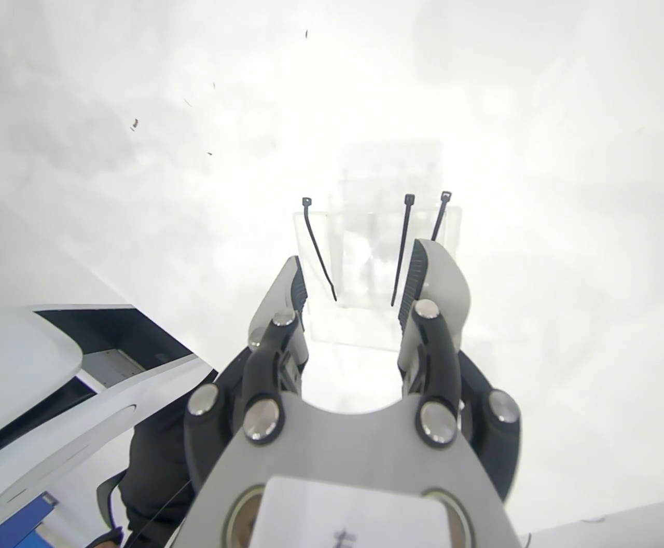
The distance from the camera to the spot at pixel (397, 213) comes out to 0.160 m.
The distance from the camera to the spot at pixel (388, 220) comes out to 0.164 m.
The distance from the camera to the spot at pixel (326, 62) comes out to 0.143 m.
The distance from the camera to the spot at pixel (422, 86) comes out to 0.133 m.
The distance from the camera to the spot at pixel (320, 252) comes out to 0.186 m.
The distance from the camera to the spot at pixel (125, 496) comes out to 0.718 m.
